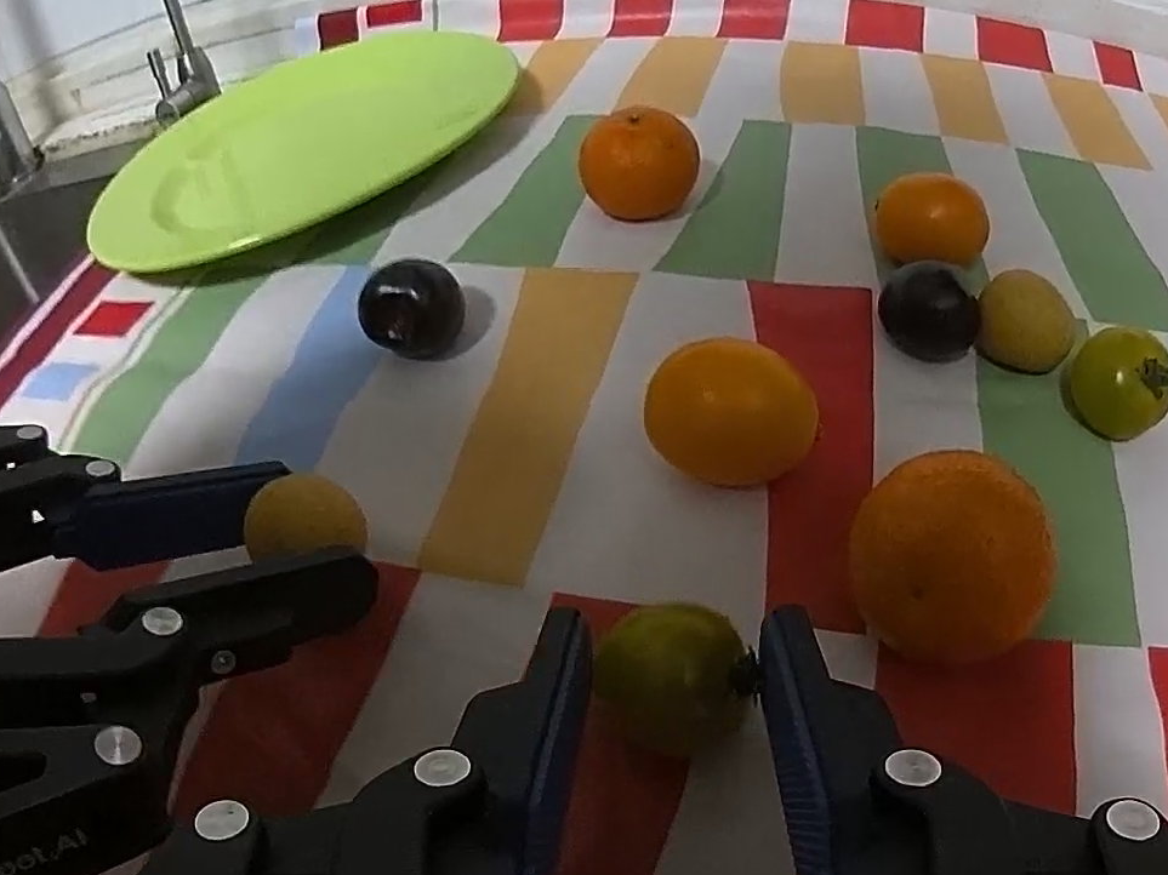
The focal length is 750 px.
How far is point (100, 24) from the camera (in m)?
0.427
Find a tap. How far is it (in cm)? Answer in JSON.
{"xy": [194, 87], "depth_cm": 36.8}
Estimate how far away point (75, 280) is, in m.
0.266
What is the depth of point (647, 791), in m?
0.125
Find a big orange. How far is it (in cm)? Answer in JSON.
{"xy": [950, 536], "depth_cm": 12.0}
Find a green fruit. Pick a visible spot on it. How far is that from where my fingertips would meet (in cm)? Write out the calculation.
Where the fingertips would meet: pixel (681, 633), depth ≈ 12.9 cm
Green fruit: pixel (673, 667), depth ≈ 11.5 cm
Ahead = object depth - fingertip depth = 11.5 - 12.9 = -1.4 cm
Right of the fingertips ≈ -0.1 cm
Down from the fingertips ≈ 0.2 cm
Straight-line distance = √(ahead² + right² + down²) = √((-1.4)² + (-0.1)² + 0.2²) = 1.4 cm
